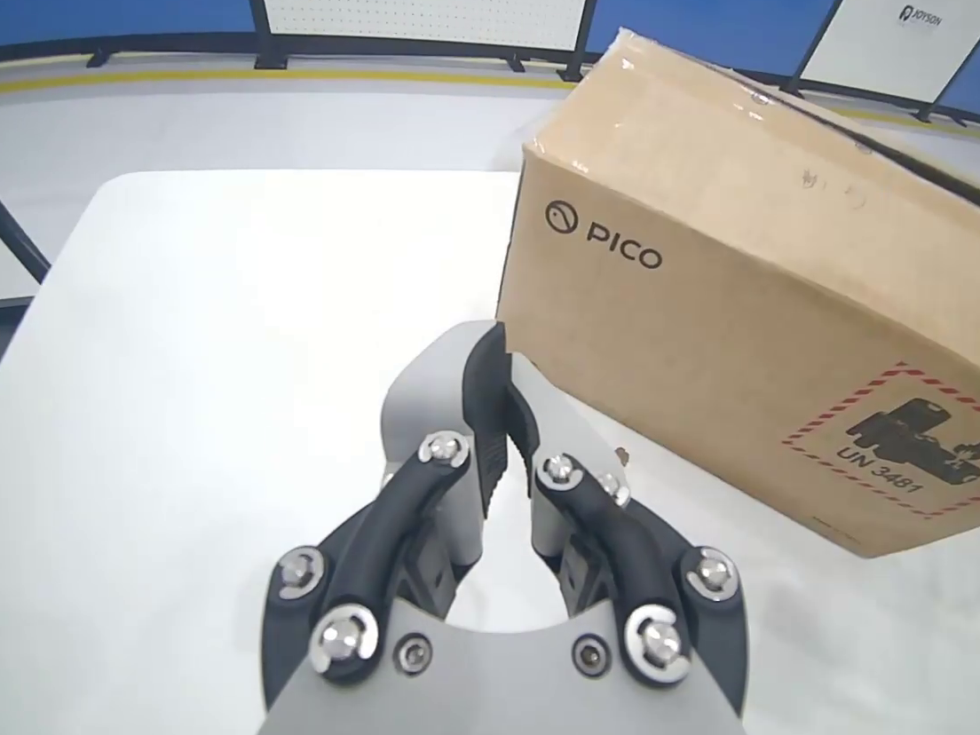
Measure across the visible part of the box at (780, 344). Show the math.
True span ≈ 22.5 cm
Edges: (717, 475), (880, 138)
Apparent span = √((880 - 717)² + (475 - 138)²) = 374 px
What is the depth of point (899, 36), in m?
2.327
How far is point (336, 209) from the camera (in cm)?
40.9
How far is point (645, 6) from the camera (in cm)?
201.1
